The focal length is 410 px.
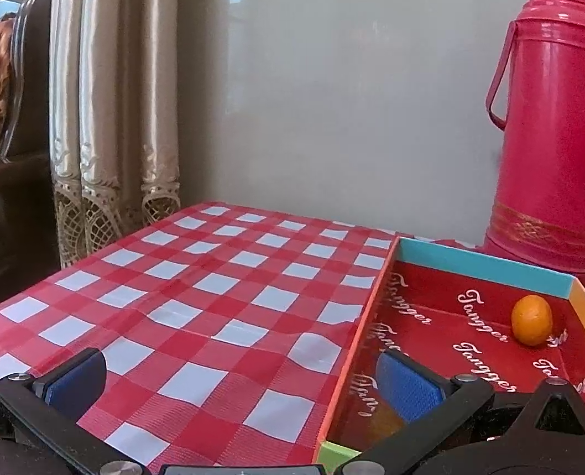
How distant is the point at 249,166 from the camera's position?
63.3 centimetres

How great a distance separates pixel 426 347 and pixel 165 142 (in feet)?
1.562

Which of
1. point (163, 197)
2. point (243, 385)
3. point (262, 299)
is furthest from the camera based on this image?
point (163, 197)

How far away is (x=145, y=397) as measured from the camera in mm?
215

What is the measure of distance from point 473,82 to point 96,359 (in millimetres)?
544

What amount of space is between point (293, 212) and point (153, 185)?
0.218m

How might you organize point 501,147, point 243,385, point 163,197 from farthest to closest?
point 163,197
point 501,147
point 243,385

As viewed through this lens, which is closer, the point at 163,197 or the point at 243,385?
the point at 243,385

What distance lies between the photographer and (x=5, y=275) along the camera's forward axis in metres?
0.576

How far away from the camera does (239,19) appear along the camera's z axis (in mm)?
569

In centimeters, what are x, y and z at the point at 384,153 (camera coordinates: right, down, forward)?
(13.0, -11.7, 56.0)

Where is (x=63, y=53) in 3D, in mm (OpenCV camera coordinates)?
(-329, -278, 499)

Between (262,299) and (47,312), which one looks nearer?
(47,312)

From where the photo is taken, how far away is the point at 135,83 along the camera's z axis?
56.1 centimetres

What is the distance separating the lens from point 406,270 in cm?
34.3

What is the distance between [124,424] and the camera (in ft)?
0.627

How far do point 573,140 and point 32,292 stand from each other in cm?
53.1

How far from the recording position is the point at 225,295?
0.342m

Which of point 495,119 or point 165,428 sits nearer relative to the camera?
point 165,428

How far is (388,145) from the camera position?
0.555 meters

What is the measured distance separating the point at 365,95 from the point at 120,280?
0.402 meters

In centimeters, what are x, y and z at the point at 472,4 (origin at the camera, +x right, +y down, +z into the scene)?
(25.3, -31.4, 45.8)

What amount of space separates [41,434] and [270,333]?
236 millimetres
